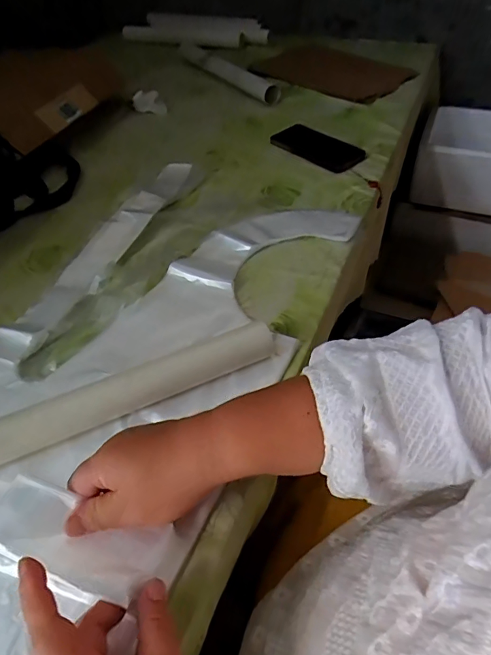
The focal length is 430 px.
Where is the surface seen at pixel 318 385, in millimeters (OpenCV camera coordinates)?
(52, 41, 304)

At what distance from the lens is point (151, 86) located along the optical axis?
2.880 feet

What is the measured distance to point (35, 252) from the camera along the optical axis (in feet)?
1.924

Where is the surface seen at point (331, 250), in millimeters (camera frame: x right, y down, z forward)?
(115, -103, 568)

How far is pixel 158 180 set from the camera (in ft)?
2.213

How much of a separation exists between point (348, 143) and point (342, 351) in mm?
546

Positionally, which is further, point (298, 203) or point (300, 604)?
point (298, 203)

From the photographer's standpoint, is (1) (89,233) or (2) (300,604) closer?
(2) (300,604)

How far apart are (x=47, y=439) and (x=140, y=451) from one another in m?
0.136

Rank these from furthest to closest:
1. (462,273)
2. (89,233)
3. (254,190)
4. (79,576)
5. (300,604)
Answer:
(462,273), (254,190), (89,233), (300,604), (79,576)

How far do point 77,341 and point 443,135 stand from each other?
1.274 meters

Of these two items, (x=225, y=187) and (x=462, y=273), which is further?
(x=462, y=273)

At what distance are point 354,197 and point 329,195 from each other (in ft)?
0.127

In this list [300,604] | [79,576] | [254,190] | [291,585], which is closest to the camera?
[79,576]

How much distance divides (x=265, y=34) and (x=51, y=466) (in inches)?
41.84

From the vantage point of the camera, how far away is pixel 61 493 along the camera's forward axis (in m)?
0.315

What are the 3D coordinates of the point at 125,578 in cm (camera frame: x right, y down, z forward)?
(-8.4, 17.5, 29.8)

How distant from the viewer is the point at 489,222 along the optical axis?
1.057m

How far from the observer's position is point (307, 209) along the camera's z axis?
62.9 centimetres

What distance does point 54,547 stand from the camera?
0.298m

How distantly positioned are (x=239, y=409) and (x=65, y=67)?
0.779 m

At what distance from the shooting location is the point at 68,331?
0.486 meters

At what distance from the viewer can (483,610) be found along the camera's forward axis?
0.572ft
